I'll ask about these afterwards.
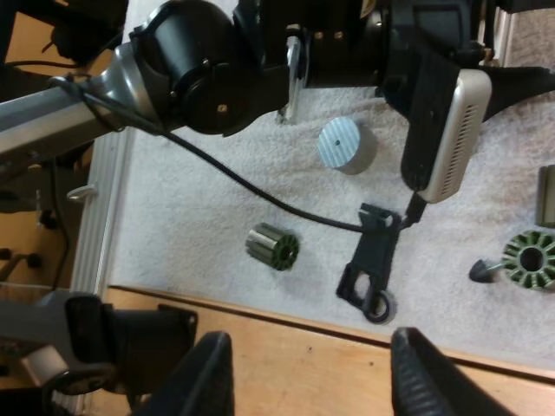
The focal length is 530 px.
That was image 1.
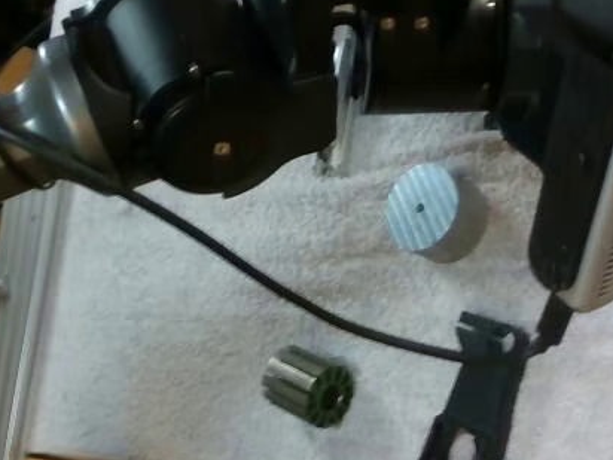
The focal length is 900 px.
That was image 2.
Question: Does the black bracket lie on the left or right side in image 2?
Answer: Right.

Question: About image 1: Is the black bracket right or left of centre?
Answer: Right.

